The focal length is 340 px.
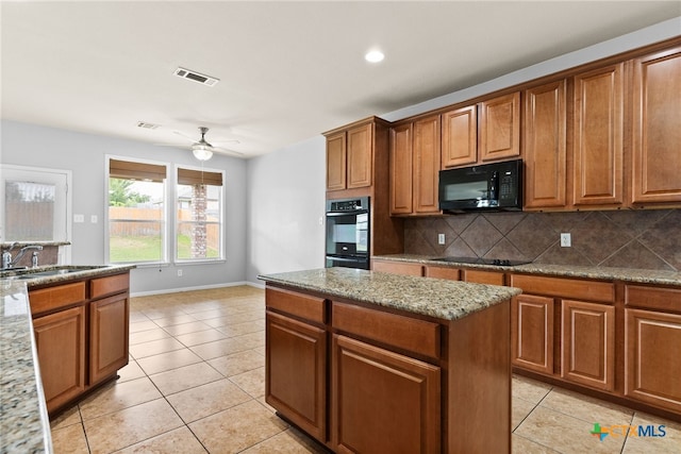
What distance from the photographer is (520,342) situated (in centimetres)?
274

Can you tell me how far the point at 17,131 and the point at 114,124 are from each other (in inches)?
49.9

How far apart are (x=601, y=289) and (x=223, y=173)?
6295 millimetres

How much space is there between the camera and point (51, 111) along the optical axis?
4277mm

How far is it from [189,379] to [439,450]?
2.21 m

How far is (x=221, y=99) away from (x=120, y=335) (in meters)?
2.61

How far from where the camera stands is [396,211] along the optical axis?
3.97 meters

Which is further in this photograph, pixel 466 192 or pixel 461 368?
pixel 466 192

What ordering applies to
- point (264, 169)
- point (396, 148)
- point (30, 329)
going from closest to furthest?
1. point (30, 329)
2. point (396, 148)
3. point (264, 169)

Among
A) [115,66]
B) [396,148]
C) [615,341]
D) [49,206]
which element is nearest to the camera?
[615,341]

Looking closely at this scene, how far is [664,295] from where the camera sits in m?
2.12

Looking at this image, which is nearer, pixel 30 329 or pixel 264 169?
pixel 30 329

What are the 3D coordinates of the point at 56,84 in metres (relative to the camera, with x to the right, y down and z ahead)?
(-2.89, -1.45, 3.51)

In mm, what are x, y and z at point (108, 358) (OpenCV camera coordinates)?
(-1748, 992, 2590)

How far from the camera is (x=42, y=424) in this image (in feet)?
1.72

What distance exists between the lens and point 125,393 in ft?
8.28

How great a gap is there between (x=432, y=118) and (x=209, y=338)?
11.1 feet

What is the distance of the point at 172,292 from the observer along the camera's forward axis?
6156mm

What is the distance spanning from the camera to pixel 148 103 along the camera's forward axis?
13.2 ft

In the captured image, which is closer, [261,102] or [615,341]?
[615,341]

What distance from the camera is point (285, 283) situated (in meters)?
2.01

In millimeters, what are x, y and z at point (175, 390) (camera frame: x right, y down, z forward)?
(-1238, 1226, 2576)

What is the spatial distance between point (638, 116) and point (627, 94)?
19cm
